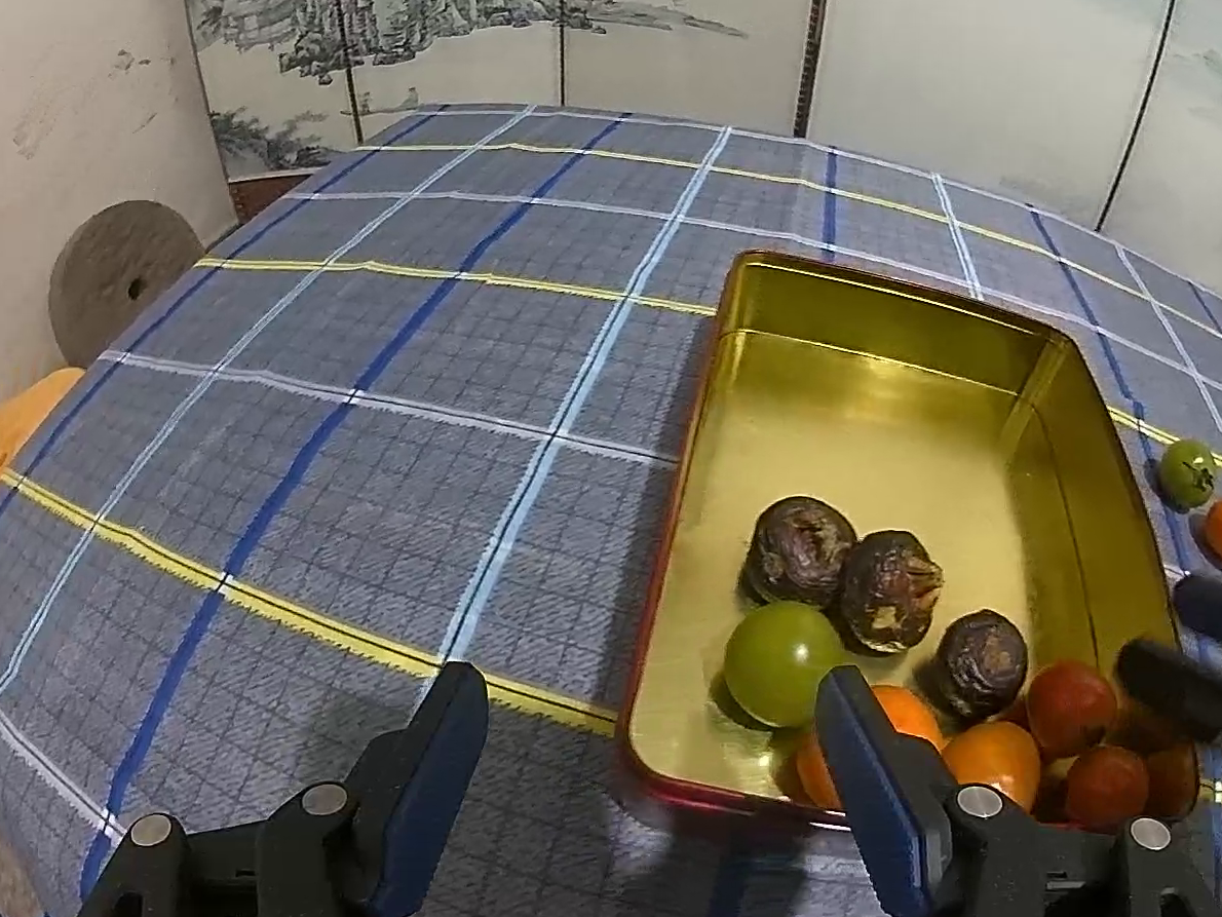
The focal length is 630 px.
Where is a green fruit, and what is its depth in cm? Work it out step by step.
Location: (786, 645)
Opposite edges: (749, 715), (810, 606)
Apparent span = √((810 - 749)² + (715 - 606)²) = 125 px
Real span ≈ 3.5 cm
Distance from the camera = focal length · real span / apparent span = 630 · 3.5 / 125 = 17.6 cm
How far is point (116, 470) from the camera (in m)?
0.238
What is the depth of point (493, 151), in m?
0.472
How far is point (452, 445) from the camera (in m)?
0.255
